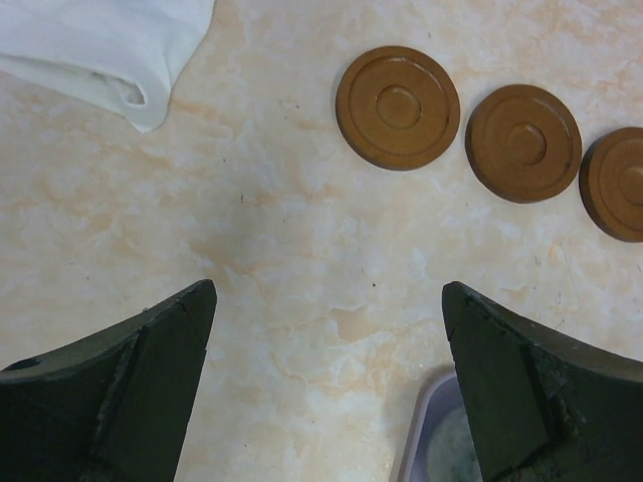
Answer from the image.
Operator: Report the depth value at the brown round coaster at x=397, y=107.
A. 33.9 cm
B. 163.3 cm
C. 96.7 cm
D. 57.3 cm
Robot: A. 33.9 cm
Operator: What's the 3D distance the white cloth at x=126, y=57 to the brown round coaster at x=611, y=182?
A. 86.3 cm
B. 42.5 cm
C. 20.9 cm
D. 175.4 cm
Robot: B. 42.5 cm
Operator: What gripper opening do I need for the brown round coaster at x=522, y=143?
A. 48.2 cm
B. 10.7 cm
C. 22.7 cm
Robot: B. 10.7 cm
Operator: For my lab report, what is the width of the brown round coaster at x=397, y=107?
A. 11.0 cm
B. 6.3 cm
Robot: A. 11.0 cm
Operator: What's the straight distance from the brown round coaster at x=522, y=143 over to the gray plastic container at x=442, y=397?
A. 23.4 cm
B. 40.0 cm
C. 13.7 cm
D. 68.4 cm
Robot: A. 23.4 cm
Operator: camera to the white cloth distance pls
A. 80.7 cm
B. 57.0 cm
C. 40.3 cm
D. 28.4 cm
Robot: D. 28.4 cm
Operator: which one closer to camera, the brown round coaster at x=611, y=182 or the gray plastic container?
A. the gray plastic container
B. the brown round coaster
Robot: A. the gray plastic container
